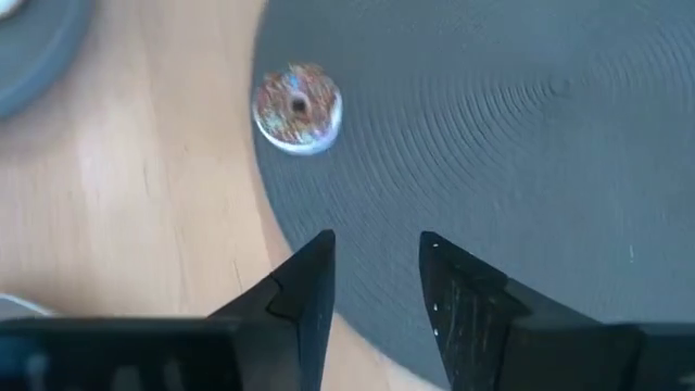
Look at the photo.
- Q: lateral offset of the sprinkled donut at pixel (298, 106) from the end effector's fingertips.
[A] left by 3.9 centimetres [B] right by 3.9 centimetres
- [A]
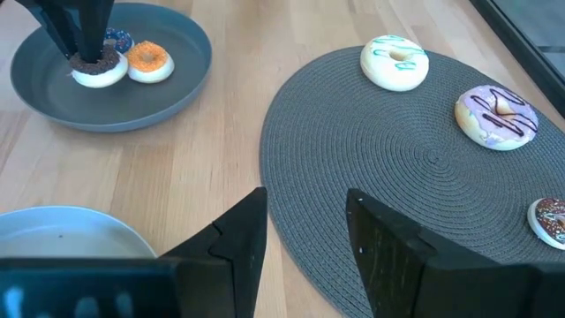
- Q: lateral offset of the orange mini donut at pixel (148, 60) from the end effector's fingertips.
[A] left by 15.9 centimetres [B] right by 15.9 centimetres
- [A]
